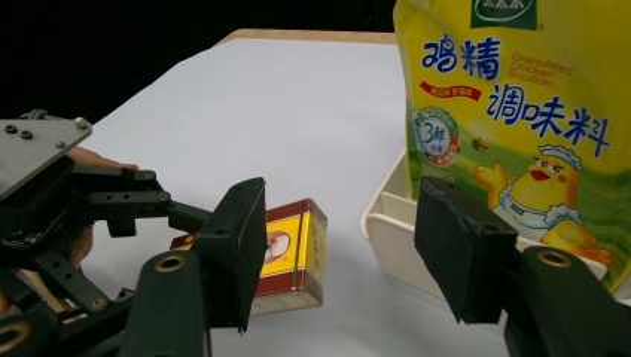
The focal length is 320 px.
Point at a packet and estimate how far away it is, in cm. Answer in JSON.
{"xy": [515, 67], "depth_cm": 15.3}
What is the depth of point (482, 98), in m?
0.175
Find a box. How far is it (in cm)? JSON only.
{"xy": [292, 271], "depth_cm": 17.1}
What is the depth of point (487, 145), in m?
0.181
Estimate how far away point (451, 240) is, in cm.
8.0
